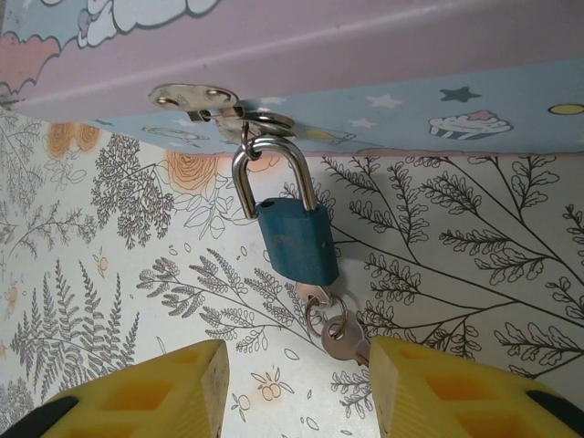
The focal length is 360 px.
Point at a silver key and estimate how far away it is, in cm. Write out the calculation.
Pixel: (349, 346)
Endpoints: (342, 359), (353, 314)
Size in the image = sqrt((353 - 342)^2 + (359 - 314)^2) = 46 px
Actual size: about 1.6 cm
Depth = focal length * actual size / size in the image = 360 * 1.6 / 46 = 12.5 cm
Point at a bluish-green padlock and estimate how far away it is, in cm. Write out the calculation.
Pixel: (297, 234)
Endpoints: (290, 198), (305, 283)
Size in the image = sqrt((305 - 290)^2 + (283 - 198)^2) = 86 px
Actual size: about 2.7 cm
Depth = focal length * actual size / size in the image = 360 * 2.7 / 86 = 11.3 cm
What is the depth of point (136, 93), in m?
0.076
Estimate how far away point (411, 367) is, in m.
0.072
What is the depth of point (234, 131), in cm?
9.6
